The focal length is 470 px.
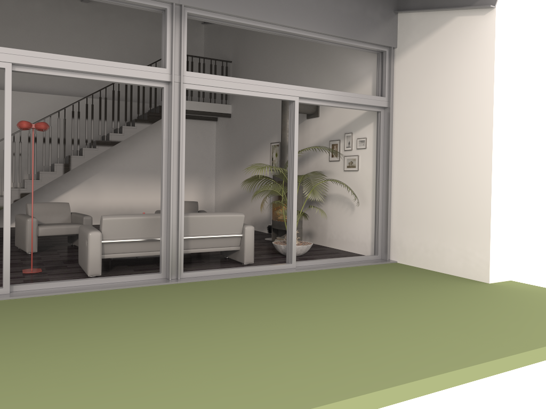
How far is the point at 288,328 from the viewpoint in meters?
3.68

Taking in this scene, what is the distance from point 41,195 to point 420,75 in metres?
8.59

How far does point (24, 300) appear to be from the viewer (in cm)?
437

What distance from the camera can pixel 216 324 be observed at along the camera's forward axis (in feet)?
12.3

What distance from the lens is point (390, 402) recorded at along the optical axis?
104 inches

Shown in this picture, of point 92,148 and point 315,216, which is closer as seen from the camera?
point 315,216

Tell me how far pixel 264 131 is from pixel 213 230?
15.1ft

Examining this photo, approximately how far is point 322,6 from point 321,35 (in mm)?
358

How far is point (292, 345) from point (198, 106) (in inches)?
350

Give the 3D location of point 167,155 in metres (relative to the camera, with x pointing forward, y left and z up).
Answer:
(5.31, 1.18, 0.34)

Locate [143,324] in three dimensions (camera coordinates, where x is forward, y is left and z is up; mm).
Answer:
(3720, 1022, -1086)

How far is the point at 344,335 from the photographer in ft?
11.5

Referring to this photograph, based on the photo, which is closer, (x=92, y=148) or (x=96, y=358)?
(x=96, y=358)

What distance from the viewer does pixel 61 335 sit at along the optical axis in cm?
341

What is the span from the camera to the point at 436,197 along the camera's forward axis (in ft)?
20.1

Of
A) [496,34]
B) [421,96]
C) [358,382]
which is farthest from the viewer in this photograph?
[421,96]

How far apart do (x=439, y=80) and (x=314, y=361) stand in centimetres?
439

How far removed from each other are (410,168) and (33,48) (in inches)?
380

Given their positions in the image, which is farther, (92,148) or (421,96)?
(92,148)

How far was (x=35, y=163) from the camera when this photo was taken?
9735 mm

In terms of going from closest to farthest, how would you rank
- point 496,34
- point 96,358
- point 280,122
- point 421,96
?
1. point 96,358
2. point 496,34
3. point 421,96
4. point 280,122

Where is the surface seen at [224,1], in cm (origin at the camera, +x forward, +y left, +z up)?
(545, 56, 213)

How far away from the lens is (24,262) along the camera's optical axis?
6.27 m
